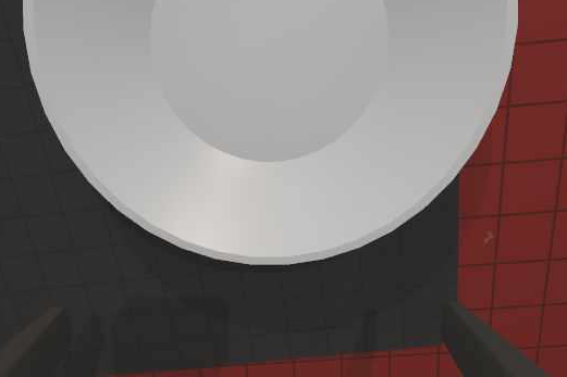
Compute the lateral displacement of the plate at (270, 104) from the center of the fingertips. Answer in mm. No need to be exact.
5 mm to the right
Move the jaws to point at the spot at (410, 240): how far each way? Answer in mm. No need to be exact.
60 mm to the right, then 2 mm up
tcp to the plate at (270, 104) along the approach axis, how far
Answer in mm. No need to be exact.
46 mm
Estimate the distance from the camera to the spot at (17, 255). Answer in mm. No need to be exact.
173 mm
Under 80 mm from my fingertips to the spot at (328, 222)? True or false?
True
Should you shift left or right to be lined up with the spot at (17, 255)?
Left
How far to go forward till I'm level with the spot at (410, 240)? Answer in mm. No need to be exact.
49 mm
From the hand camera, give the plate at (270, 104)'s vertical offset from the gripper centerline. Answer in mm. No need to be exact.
55 mm up
